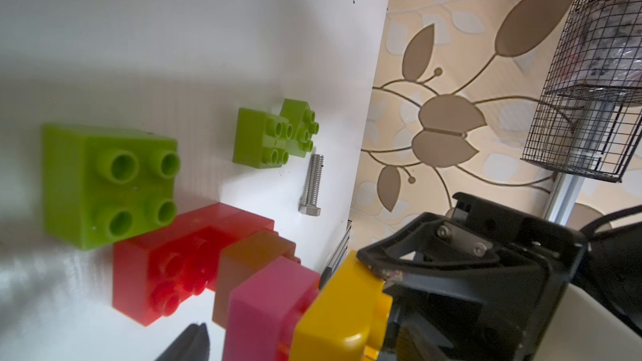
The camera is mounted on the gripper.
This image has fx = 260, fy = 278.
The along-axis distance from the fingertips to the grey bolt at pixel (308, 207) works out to 19 centimetres.
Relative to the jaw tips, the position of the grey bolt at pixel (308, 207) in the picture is higher.
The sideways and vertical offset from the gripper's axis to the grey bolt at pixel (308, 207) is 1 centimetre to the right and 6 centimetres down.
